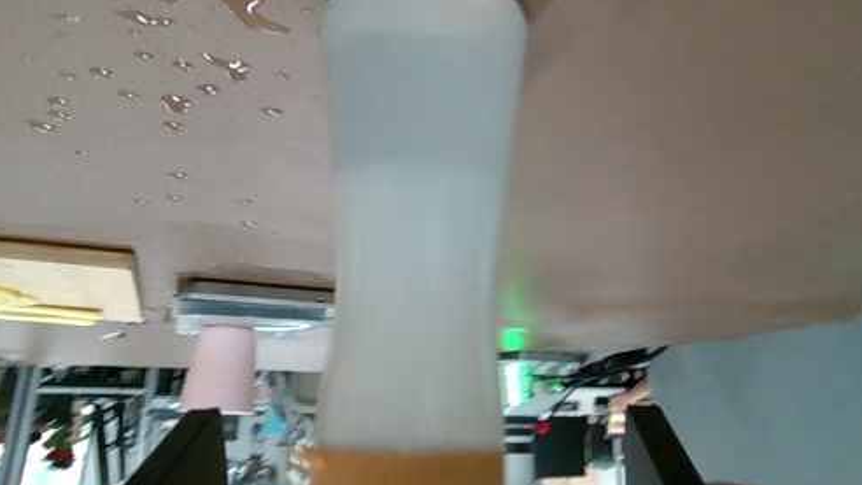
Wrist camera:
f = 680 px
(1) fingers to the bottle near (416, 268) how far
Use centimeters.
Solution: 4.1
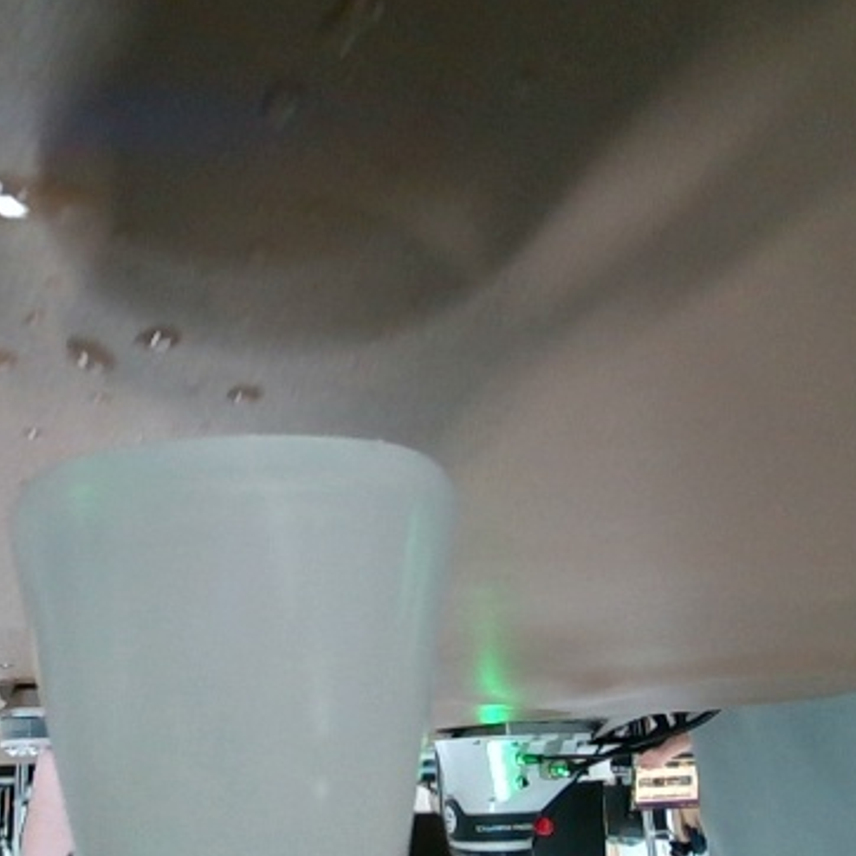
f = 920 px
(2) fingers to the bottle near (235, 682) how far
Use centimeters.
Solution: 5.8
